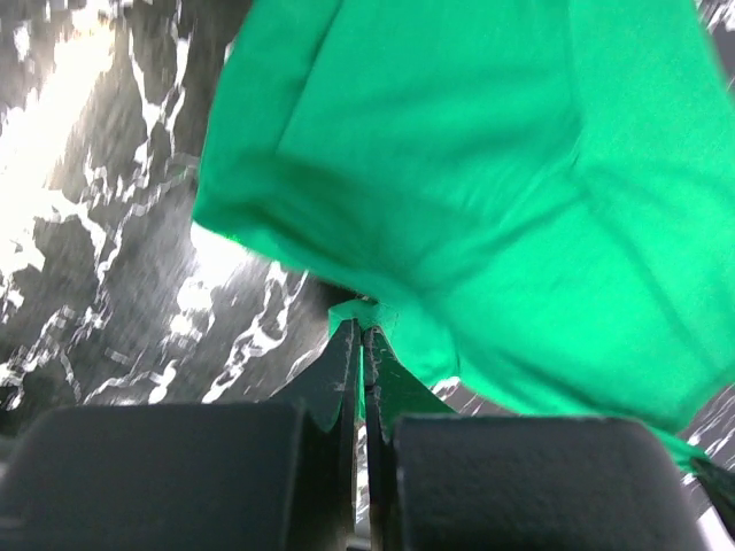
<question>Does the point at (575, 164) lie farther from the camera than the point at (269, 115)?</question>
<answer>yes</answer>
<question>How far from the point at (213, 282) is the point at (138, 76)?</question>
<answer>About 4.6 inches, straight-line.</answer>
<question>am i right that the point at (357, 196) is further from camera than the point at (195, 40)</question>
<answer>yes</answer>
